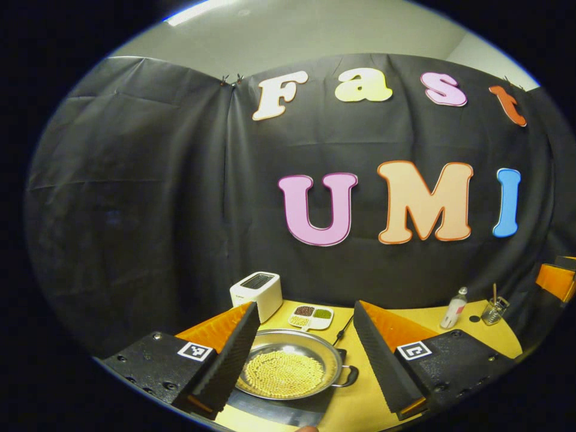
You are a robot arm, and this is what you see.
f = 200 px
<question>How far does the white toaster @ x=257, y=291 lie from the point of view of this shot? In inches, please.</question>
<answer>23.7 inches</answer>
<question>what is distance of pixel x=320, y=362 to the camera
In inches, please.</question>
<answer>13.0 inches</answer>
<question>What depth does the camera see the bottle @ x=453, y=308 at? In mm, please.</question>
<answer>372 millimetres</answer>
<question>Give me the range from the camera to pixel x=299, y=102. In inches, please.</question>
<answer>27.2 inches</answer>
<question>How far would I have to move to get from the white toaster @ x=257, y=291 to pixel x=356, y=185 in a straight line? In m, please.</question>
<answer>0.533 metres</answer>
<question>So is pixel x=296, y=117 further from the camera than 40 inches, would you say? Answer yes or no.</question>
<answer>no</answer>
